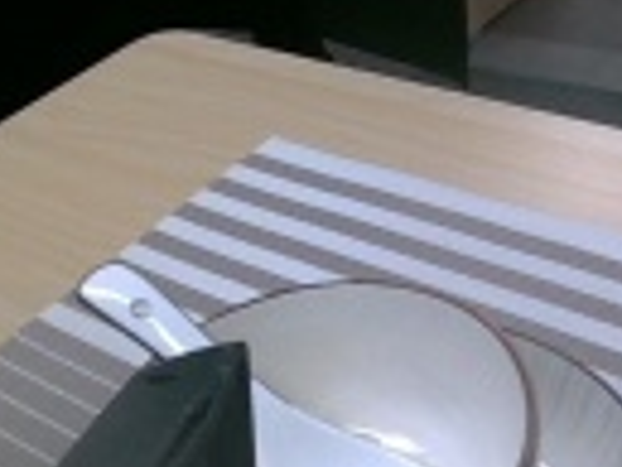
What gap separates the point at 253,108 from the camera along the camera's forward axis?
568mm

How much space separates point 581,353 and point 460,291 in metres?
0.061

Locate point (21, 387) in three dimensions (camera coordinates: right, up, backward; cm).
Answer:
(-11.0, -6.1, -42.2)

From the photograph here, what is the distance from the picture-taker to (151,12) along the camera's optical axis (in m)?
1.766

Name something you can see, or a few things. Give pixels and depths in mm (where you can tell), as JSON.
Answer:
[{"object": "bowl", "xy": [368, 421], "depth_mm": 304}, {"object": "spoon", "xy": [267, 435]}]

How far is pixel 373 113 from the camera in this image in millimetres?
535

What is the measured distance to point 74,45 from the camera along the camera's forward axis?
1.652m

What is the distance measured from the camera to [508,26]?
2.040 m

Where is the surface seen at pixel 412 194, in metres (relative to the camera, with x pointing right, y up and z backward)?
(0.046, 0.017, -0.469)

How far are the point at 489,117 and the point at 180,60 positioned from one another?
8.10 inches

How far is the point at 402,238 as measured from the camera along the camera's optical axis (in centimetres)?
44.4

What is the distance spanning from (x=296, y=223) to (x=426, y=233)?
6.1cm

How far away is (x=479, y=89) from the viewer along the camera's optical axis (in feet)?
6.163

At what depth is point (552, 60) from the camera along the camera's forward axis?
1.901 meters
